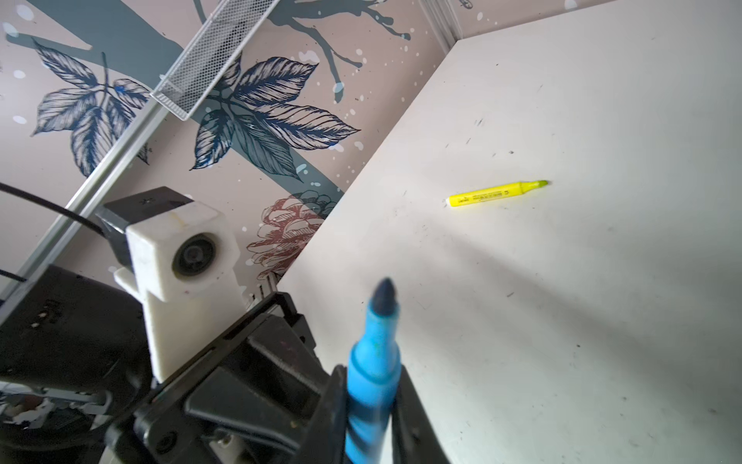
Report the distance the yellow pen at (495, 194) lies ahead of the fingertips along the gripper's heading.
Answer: Roughly 256 mm ahead of the tips.
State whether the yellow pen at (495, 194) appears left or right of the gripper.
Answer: Looks like right.
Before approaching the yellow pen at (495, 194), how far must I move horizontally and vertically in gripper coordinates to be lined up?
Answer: It's 166 mm right and 28 mm down.
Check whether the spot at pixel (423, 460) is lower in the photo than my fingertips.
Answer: Yes.
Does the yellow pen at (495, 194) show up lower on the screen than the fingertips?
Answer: No.
